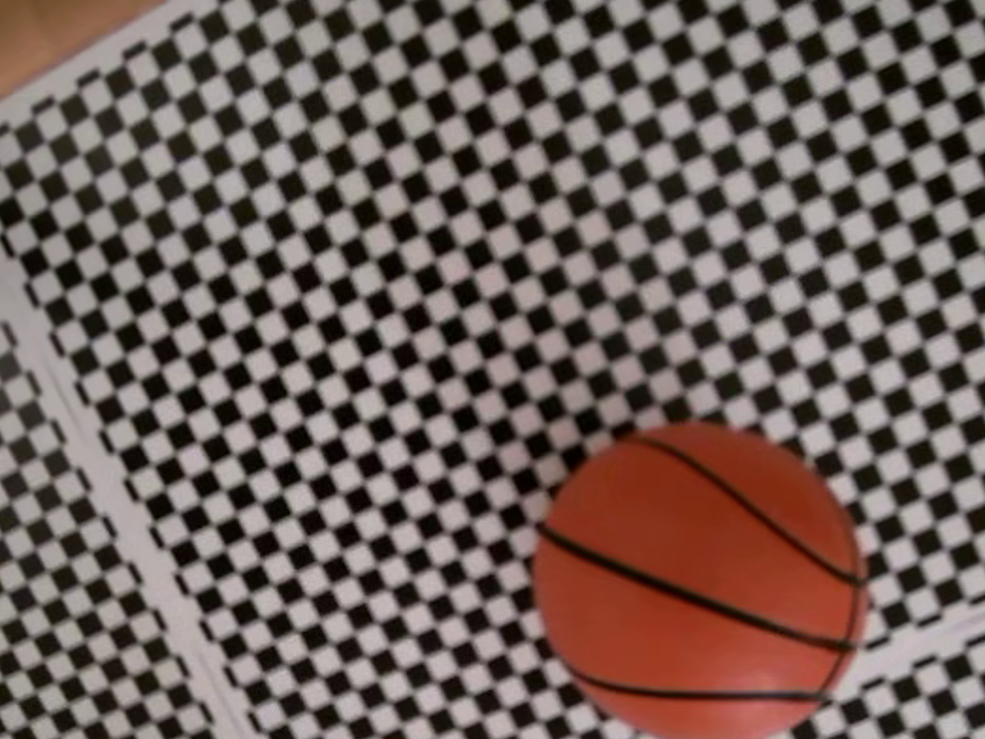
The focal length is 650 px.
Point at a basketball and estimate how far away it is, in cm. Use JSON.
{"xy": [697, 568], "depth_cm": 10.7}
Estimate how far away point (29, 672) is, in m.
0.178
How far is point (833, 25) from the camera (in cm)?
15.2
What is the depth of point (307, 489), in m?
0.170
